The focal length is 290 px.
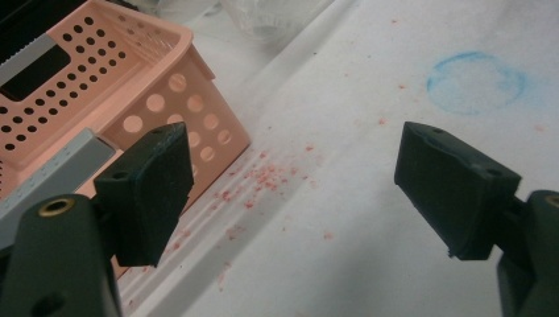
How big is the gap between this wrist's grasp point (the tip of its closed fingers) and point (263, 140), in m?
0.09

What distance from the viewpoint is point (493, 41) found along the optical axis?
167 mm

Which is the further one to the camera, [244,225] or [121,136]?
[244,225]

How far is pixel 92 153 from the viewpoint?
12.2 centimetres

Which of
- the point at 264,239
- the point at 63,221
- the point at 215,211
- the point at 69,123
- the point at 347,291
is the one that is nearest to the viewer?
the point at 63,221

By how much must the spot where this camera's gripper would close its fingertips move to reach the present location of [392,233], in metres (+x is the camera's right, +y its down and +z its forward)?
(0.046, 0.038, 0.022)

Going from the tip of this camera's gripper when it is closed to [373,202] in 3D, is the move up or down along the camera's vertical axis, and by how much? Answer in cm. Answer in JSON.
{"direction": "down", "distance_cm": 2.6}

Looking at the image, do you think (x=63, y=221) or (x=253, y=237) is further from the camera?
(x=253, y=237)

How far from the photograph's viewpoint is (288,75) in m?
0.23

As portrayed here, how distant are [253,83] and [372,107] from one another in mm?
108

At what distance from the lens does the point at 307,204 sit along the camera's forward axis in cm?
15.6

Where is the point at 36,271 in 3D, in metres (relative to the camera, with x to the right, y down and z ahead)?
(-0.044, 0.020, 0.051)

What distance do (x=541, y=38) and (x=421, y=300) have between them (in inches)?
6.13

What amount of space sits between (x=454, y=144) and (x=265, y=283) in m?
0.10

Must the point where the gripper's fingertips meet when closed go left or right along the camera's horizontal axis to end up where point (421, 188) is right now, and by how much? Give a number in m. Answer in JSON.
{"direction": "right", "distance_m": 0.042}

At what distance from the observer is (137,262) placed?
0.08 m

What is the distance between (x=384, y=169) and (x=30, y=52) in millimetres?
381

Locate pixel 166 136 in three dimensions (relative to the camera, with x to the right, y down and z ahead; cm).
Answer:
(-3.8, -0.7, 9.5)

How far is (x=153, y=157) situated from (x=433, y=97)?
0.15 metres

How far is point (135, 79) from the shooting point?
0.35 m

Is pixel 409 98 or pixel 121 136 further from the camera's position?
pixel 409 98

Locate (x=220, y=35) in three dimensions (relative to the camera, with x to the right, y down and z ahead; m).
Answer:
(-0.068, -0.142, 0.328)

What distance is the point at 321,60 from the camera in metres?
0.22

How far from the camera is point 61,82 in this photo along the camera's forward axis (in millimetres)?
334

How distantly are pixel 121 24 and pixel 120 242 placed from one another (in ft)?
0.87

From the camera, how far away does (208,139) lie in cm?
17.3

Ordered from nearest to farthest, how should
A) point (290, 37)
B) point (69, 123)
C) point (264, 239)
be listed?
point (264, 239) < point (290, 37) < point (69, 123)
